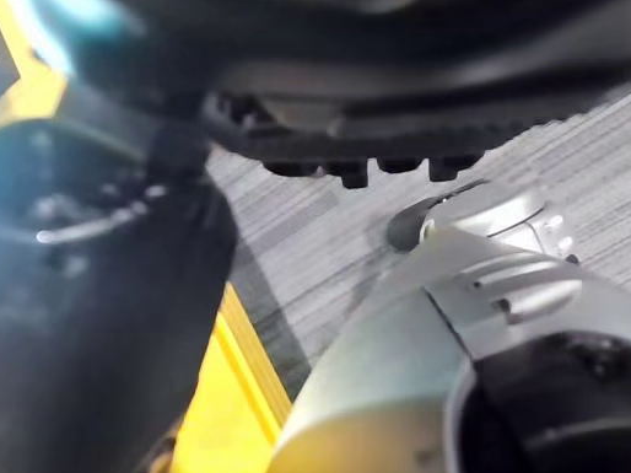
If I'm looking through this camera, how far away is the point at 290,317 (inches)? Reply in plain English.
I'd say 27.9 inches.
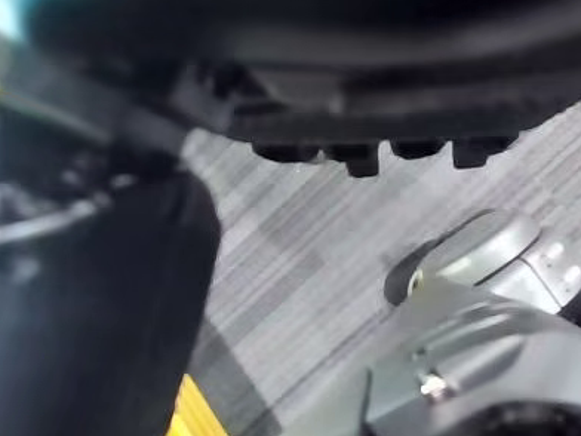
If I'm looking through this camera, how far away is the point at 286,120 (inches)? Reply in plain English.
I'd say 2.3 inches.
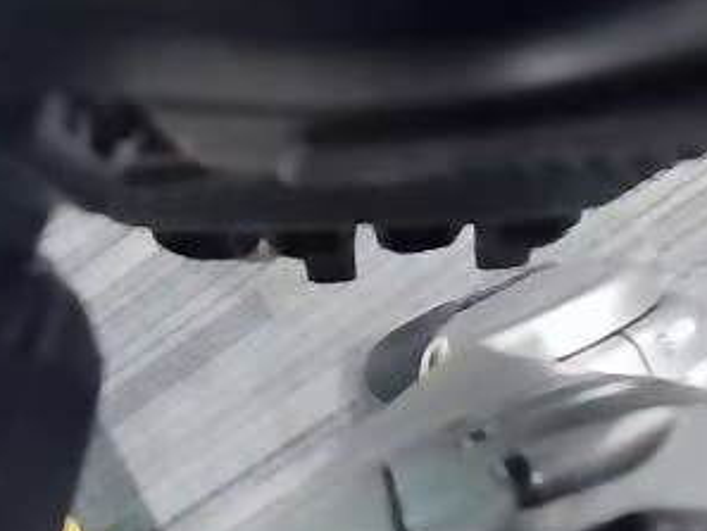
If I'm looking through this camera, how far away is the point at 272,301 (inches)? Reply in plain English.
I'd say 25.8 inches.
